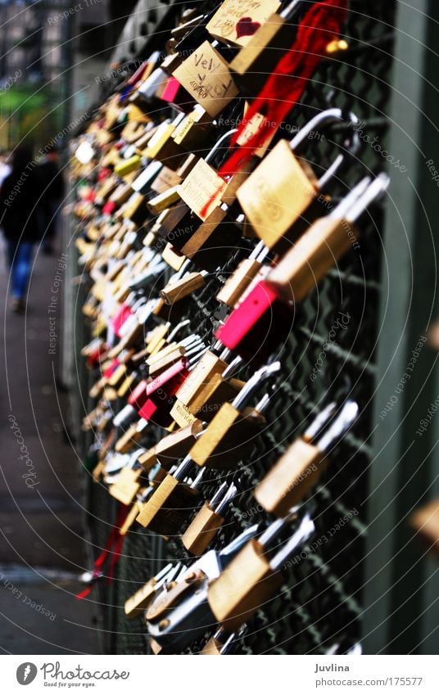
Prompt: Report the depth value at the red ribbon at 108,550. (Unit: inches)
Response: Depth: 55.8 in.

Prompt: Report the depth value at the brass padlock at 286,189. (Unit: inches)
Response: Depth: 24.7 in.

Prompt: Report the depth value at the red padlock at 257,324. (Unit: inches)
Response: Depth: 27.5 in.

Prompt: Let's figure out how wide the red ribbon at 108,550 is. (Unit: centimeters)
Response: Somewhere near 1.8 cm.

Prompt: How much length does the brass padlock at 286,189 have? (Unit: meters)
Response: Around 0.064 m, longest side.

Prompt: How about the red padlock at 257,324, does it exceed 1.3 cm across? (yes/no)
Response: yes

